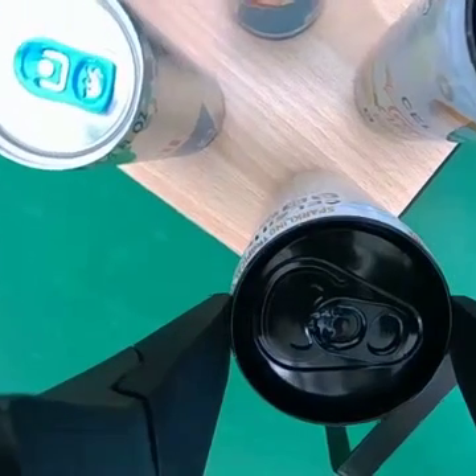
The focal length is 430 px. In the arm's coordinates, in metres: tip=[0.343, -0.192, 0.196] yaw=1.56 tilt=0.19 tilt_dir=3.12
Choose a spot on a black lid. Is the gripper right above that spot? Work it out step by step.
Black lid: pixel (341, 319)
Going straight down, the gripper lands at: (341, 313)
Error right in the picture ≈ 0.000 m
Error up in the picture ≈ 0.002 m
Picture right, in the arm's axes = (cos(yaw), sin(yaw)) = (cos(1.56), sin(1.56)) = (0.011, 1.000)
Picture up, in the arm's axes = (-sin(yaw), cos(yaw)) = (-1.000, 0.011)
Move = error right · picture right + error up · picture up = 0.000 · (0.011, 1.000) + 0.002 · (-1.000, 0.011) = (-0.002, 0.000) m
Goal = tip + move = (0.343, -0.192) + (-0.002, 0.000) = (0.341, -0.192) m
Length of the move = √((-0.002)² + 0.000²) = 0.002 m
Lined up (within 0.02 m)? 0.002 < 0.02, so yes
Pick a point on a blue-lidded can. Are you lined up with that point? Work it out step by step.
Blue-lidded can: pixel (274, 19)
Going straight down, the gripper lands at: (341, 313)
Error right in the picture ≈ -0.023 m
Error up in the picture ≈ 0.113 m
Picture right, in the arm's axes = (cos(yaw), sin(yaw)) = (cos(1.56), sin(1.56)) = (0.011, 1.000)
Picture up, in the arm's axes = (-sin(yaw), cos(yaw)) = (-1.000, 0.011)
Move = error right · picture right + error up · picture up = -0.023 · (0.011, 1.000) + 0.113 · (-1.000, 0.011) = (-0.113, -0.022) m
Goal = tip + move = (0.343, -0.192) + (-0.113, -0.022) = (0.230, -0.214) m
Length of the move = √((-0.113)² + (-0.022)²) = 0.115 m
Lined up (within 0.02 m)? 0.115 ≥ 0.02, so no
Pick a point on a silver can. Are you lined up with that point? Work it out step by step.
Silver can: pixel (74, 91)
Going straight down, the gripper lands at: (341, 313)
Error right in the picture ≈ -0.071 m
Error up in the picture ≈ 0.056 m
Picture right, in the arm's axes = (cos(yaw), sin(yaw)) = (cos(1.56), sin(1.56)) = (0.011, 1.000)
Picture up, in the arm's axes = (-sin(yaw), cos(yaw)) = (-1.000, 0.011)
Move = error right · picture right + error up · picture up = -0.071 · (0.011, 1.000) + 0.056 · (-1.000, 0.011) = (-0.057, -0.070) m
Goal = tip + move = (0.343, -0.192) + (-0.057, -0.070) = (0.286, -0.262) m
Length of the move = √((-0.057)² + (-0.070)²) = 0.090 m
Lined up (within 0.02 m)? 0.090 ≥ 0.02, so no
